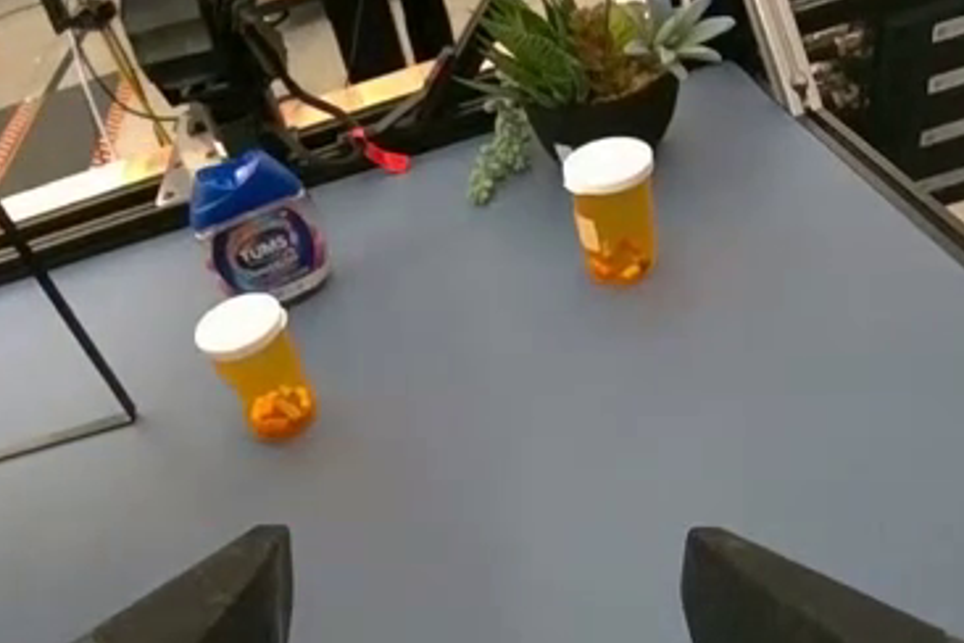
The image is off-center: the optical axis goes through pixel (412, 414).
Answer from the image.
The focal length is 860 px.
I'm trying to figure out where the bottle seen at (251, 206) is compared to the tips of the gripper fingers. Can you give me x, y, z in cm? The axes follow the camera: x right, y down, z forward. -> [-10.5, -14.1, 39.1]
